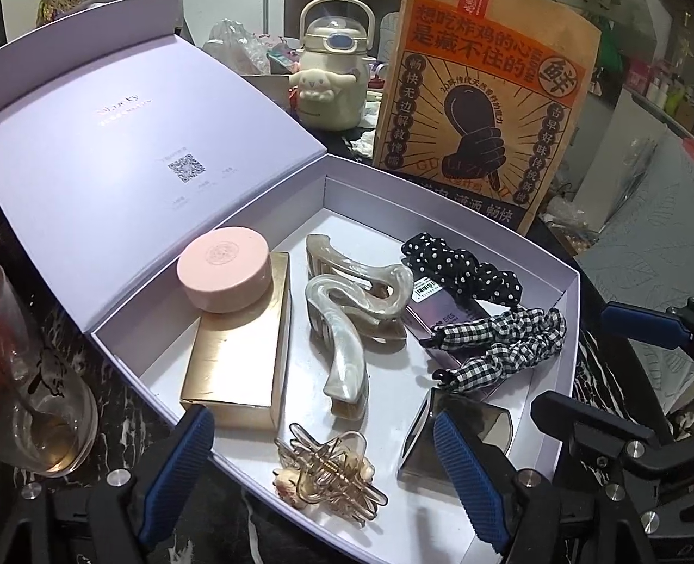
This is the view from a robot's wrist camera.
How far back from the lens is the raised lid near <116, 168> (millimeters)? Its depth is about 163 millimeters.
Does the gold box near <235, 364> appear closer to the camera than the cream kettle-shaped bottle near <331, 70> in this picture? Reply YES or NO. YES
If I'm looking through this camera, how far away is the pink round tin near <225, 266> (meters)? That's 0.158 meters.
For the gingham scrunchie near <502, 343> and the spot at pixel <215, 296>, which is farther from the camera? The gingham scrunchie near <502, 343>, by depth.
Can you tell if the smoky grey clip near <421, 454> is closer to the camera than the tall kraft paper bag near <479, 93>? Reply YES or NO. YES
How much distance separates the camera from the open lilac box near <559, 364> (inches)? Depth: 6.6 inches.
